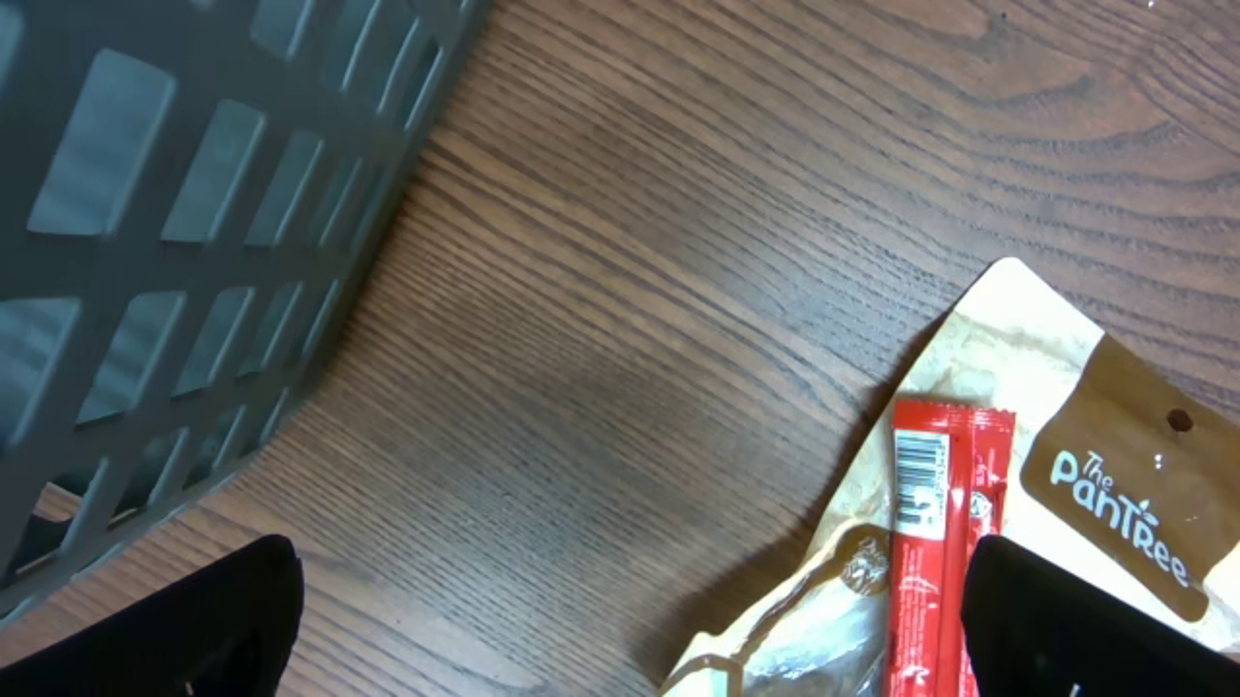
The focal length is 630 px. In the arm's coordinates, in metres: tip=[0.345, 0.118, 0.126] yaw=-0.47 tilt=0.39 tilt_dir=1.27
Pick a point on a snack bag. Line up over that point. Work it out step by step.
Snack bag: pixel (1056, 483)
Spot straight below the gripper: (645, 419)
Gap right in the picture ≈ 0.130 m
Gap up in the picture ≈ -0.013 m
Picture right, in the arm's axes = (cos(yaw), sin(yaw)) = (cos(-0.47), sin(-0.47)) = (0.892, -0.453)
Picture up, in the arm's axes = (-sin(yaw), cos(yaw)) = (0.453, 0.892)
Move = gap right × picture right + gap up × picture up = 0.130 × (0.892, -0.453) + (-0.013) × (0.453, 0.892) = (0.110, -0.070) m
New position = tip + move = (0.345, 0.118) + (0.110, -0.070) = (0.455, 0.048) m
Distance to move = √(0.110² + (-0.070)²) = 0.130 m
Lined up already (within 0.02 m)? 0.130 ≥ 0.02, so no
